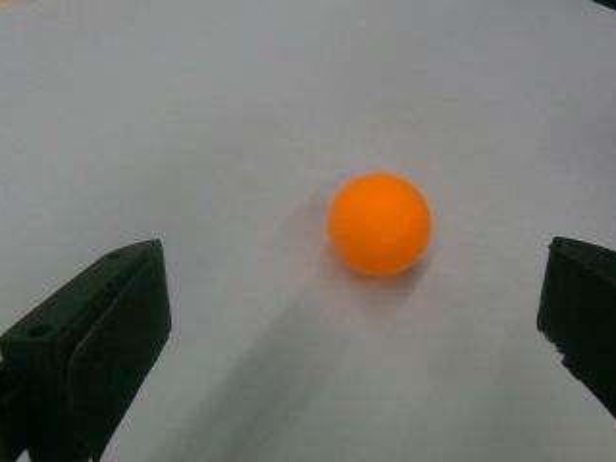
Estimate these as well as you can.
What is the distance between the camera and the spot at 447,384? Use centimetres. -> Maybe 15 centimetres.
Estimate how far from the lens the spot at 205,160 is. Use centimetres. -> It's about 20 centimetres away.
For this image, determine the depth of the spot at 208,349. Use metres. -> 0.15 metres from the camera.
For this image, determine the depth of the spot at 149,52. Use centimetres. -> Close to 24 centimetres.
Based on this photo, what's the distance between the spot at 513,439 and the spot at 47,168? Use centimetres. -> Around 22 centimetres.
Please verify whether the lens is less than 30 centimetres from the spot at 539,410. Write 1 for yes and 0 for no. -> 1
